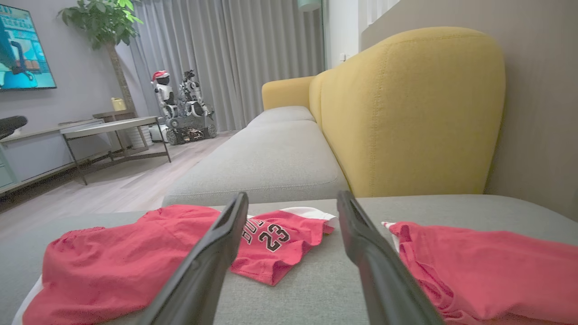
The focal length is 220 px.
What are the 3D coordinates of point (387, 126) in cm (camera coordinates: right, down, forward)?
(21.3, -11.7, 48.3)

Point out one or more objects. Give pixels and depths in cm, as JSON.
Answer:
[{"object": "yellow backrest", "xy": [406, 113], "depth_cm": 46.4}, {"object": "longer grey sofa", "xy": [271, 158], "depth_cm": 74.2}]

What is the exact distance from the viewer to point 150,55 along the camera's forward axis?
3387 mm

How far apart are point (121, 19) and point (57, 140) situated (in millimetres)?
1723

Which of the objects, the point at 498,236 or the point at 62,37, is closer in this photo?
the point at 498,236

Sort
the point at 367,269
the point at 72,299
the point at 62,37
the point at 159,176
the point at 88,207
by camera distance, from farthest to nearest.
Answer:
1. the point at 62,37
2. the point at 159,176
3. the point at 88,207
4. the point at 72,299
5. the point at 367,269

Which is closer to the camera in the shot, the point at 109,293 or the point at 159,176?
the point at 109,293

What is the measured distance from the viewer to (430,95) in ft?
1.466

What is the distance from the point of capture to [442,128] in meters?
0.469

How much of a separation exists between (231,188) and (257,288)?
413mm

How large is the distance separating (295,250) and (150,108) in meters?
4.263

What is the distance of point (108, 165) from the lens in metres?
2.259

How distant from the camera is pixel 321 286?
9.14 inches

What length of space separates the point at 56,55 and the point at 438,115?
347.6cm

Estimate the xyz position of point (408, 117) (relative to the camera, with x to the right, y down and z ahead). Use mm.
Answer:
(252, -134, 466)

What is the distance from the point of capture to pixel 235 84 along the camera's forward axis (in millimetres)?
3535

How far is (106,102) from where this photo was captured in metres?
2.811

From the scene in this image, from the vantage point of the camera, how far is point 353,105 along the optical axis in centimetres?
58.5
